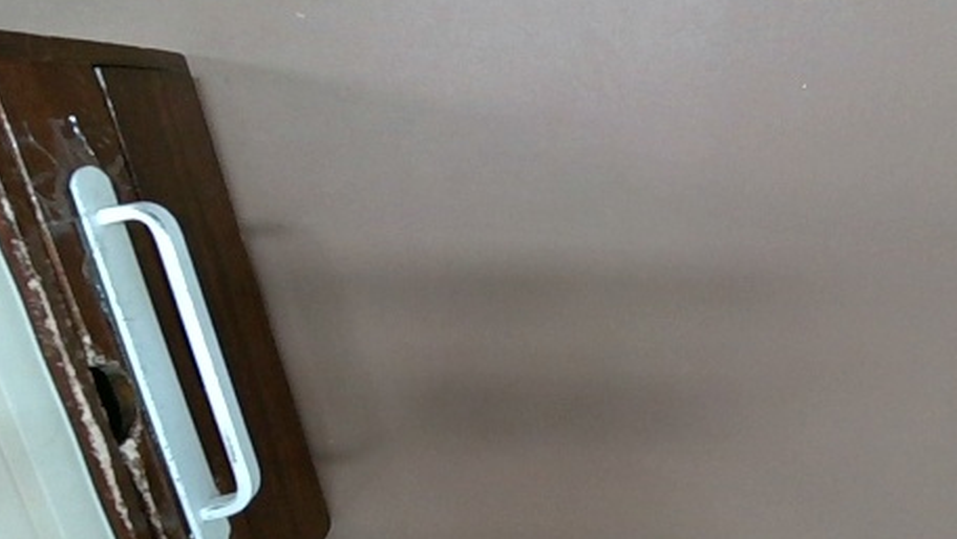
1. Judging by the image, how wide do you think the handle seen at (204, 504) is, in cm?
4.3 centimetres.
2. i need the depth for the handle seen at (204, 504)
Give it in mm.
429 millimetres.
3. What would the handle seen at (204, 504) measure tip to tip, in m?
0.169 metres.
